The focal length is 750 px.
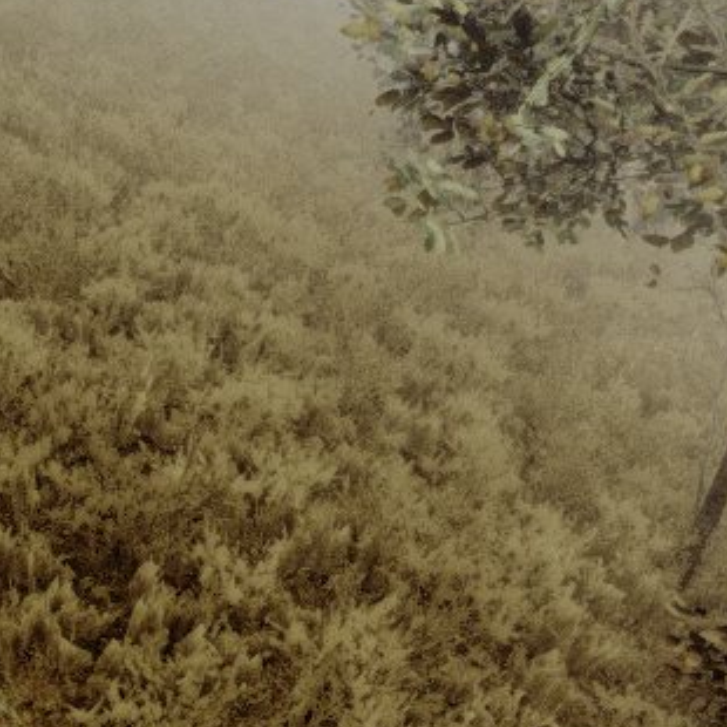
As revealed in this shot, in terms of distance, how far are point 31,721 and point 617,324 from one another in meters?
7.90

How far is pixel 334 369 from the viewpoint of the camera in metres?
5.99

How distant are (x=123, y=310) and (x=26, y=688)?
3.59 meters

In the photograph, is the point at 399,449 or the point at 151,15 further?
the point at 151,15

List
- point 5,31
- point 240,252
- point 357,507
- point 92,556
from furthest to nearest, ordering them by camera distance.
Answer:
point 5,31, point 240,252, point 357,507, point 92,556

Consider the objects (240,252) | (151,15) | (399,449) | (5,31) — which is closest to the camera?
(399,449)

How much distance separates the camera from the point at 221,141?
33.1 feet

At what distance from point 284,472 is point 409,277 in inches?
165

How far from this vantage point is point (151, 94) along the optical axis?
35.1 feet

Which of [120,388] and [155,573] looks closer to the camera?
[155,573]

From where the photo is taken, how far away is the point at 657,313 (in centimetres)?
1008

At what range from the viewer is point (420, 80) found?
5.13 metres

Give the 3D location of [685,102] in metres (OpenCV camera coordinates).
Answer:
(2.09, -1.74, 5.75)

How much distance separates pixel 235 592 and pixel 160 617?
1.18 feet

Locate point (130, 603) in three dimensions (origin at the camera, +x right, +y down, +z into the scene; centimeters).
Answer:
(-117, 120, 352)

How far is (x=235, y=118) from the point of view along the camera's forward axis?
1127cm

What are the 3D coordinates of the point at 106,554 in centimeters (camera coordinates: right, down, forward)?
(-130, 96, 354)

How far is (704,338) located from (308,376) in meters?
5.97

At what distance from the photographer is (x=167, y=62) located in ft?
39.9

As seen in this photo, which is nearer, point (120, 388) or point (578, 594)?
point (120, 388)

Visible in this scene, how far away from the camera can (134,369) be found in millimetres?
4425

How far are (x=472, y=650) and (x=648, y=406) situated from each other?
4.70 metres

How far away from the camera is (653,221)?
12691 mm
